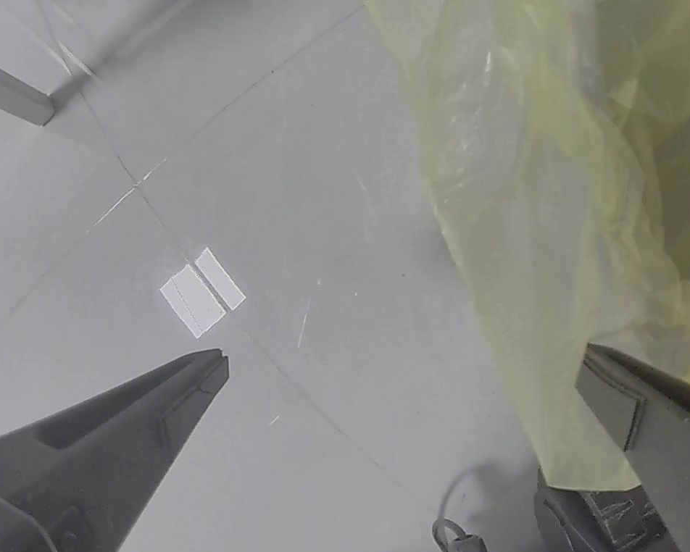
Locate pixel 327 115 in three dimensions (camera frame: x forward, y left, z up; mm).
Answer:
(302, 17, 136)

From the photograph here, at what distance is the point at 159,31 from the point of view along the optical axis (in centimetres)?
29.6

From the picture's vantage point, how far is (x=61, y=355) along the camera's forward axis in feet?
1.073

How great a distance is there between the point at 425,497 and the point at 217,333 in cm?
23.6

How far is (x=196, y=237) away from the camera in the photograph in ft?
1.031

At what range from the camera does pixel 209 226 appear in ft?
1.027

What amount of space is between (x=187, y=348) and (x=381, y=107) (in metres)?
0.270

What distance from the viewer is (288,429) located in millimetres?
329

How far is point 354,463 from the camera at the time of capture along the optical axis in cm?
33.2

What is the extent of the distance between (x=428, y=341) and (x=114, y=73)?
386 millimetres

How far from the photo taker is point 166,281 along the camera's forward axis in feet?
1.044

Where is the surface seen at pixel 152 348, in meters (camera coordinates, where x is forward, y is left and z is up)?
(0.324, 0.169, -0.069)

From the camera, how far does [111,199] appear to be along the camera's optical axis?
1.026 ft

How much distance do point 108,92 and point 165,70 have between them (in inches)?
2.52

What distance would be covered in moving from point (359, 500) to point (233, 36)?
442 mm

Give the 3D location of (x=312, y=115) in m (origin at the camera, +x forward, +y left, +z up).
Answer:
(0.303, 0.030, 0.136)

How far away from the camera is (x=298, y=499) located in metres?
0.336

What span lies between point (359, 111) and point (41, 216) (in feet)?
1.071
